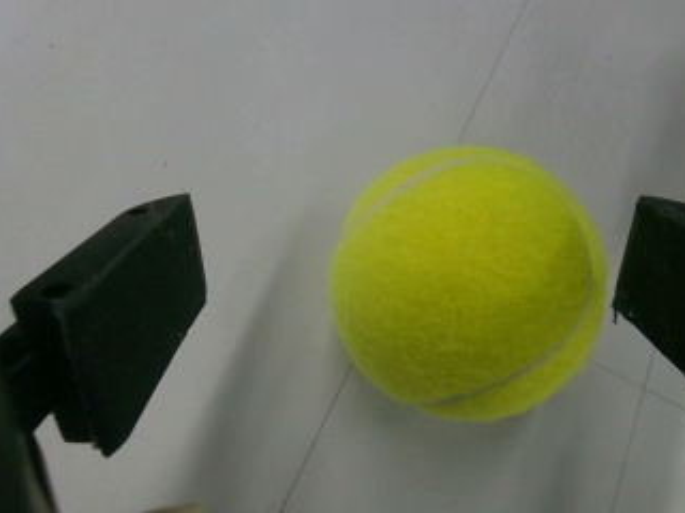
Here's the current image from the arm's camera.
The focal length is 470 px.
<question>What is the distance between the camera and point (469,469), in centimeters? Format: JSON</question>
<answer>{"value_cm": 13.6}</answer>
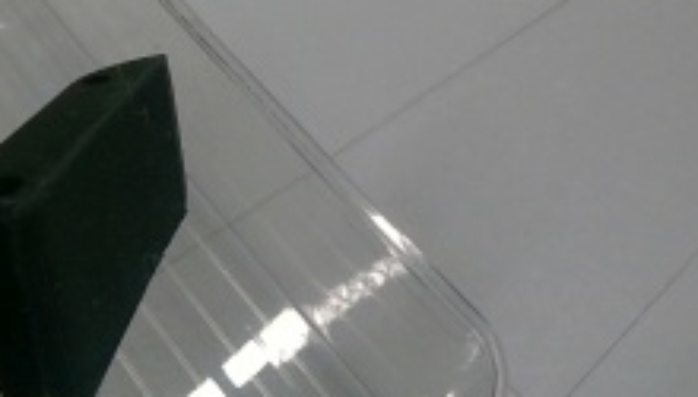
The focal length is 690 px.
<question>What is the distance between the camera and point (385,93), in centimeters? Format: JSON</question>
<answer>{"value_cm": 21.3}</answer>
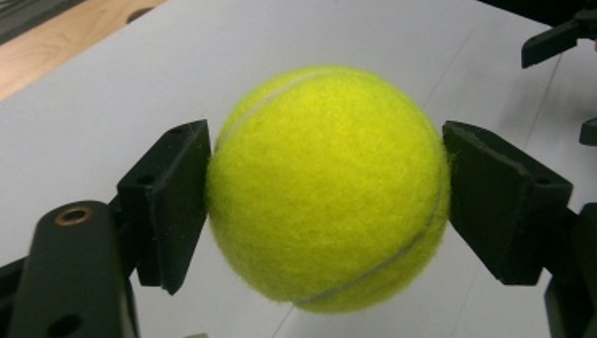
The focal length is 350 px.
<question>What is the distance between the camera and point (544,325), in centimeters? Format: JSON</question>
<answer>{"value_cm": 21.9}</answer>
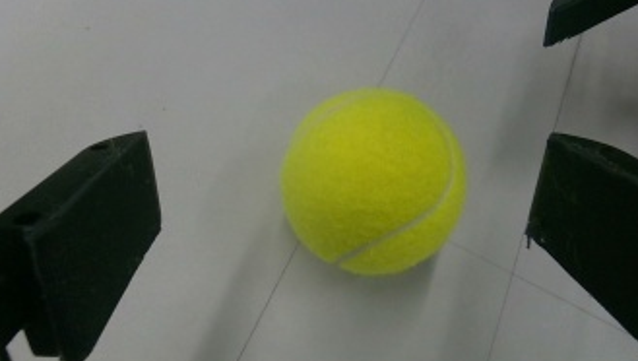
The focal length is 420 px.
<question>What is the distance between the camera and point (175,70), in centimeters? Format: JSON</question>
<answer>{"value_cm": 20.2}</answer>
